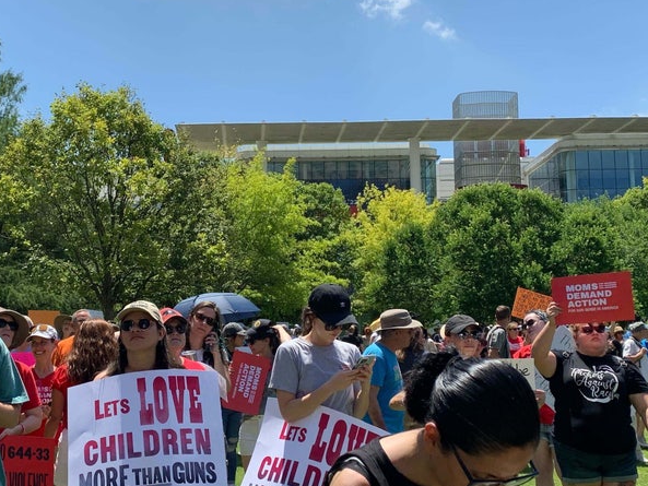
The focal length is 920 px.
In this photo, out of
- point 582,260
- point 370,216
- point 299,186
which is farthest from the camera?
point 370,216

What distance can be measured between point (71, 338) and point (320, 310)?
11.0ft

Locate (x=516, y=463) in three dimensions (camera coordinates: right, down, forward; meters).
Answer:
(0.47, 0.55, 2.33)

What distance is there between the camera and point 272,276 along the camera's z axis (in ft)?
148

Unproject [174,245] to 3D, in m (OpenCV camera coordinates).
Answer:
(-5.20, 0.08, 31.70)

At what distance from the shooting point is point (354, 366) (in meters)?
6.03

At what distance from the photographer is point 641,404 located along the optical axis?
7.56 meters

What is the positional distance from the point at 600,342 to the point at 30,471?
4.74m

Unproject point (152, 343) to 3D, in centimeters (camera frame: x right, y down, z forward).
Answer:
(-101, 59, 533)

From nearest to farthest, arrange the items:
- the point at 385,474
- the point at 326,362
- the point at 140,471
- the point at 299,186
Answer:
the point at 385,474
the point at 140,471
the point at 326,362
the point at 299,186

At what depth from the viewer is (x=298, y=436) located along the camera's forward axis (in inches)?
216

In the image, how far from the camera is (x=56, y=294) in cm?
3333

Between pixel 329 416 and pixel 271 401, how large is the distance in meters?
0.50

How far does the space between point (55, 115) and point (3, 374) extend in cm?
2794

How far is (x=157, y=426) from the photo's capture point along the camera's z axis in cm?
517

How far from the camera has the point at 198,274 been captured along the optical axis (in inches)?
1250

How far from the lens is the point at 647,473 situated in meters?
14.5

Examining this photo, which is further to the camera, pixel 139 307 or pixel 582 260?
pixel 582 260

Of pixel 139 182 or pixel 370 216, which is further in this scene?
pixel 370 216

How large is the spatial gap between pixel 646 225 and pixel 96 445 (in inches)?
2508

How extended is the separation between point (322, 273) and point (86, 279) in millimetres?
21213

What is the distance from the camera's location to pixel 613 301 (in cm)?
878

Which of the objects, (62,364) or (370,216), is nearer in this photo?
(62,364)
